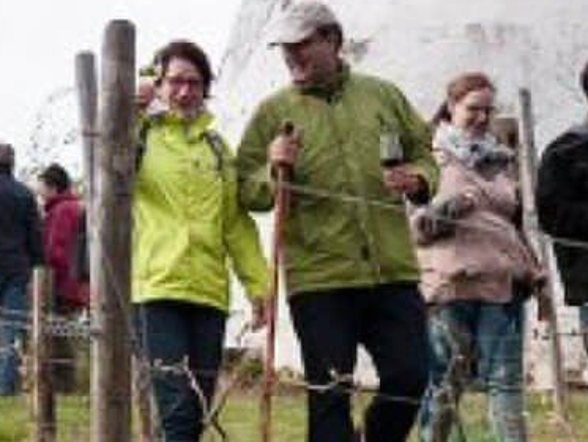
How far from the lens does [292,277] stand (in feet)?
23.0

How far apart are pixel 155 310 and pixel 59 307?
26.0 ft

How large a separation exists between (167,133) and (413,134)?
0.78 meters

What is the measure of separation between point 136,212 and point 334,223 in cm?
61

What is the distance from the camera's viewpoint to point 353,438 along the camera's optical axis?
709 cm

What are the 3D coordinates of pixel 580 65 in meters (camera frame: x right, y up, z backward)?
(1.81, 0.98, -14.53)

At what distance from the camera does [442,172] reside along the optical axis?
799 centimetres

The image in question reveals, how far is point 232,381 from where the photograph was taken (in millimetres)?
6844

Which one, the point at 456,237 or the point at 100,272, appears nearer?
the point at 100,272

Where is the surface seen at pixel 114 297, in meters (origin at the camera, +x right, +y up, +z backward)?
(-0.39, -0.17, -4.96)

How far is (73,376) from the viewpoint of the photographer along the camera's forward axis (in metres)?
18.0

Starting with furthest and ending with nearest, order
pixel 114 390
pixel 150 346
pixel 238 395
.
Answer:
pixel 238 395 > pixel 150 346 > pixel 114 390

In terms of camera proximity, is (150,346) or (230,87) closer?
(150,346)

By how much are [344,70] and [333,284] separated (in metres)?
0.70

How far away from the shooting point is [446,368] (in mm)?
8005

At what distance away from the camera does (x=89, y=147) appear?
703 cm

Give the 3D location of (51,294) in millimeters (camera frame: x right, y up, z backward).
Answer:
(-1233, -372, -11510)

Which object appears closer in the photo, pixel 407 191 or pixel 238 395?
pixel 407 191

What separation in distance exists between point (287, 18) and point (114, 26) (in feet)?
6.79

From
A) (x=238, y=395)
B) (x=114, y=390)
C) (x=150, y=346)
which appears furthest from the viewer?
(x=238, y=395)

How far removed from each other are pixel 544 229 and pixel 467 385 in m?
0.83

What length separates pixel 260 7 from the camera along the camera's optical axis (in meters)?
15.1

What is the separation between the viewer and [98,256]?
16.5 feet
